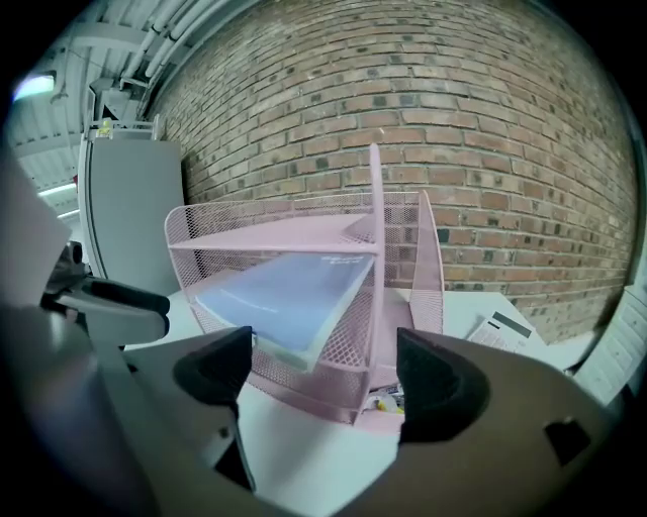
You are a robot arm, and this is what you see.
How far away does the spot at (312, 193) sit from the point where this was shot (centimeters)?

47.6 cm

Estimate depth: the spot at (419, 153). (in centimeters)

33.5 cm

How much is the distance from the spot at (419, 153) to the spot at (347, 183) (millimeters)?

224 mm

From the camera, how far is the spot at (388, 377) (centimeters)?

14.6 cm

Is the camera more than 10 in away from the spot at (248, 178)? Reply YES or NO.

YES

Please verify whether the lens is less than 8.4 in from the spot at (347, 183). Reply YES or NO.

NO

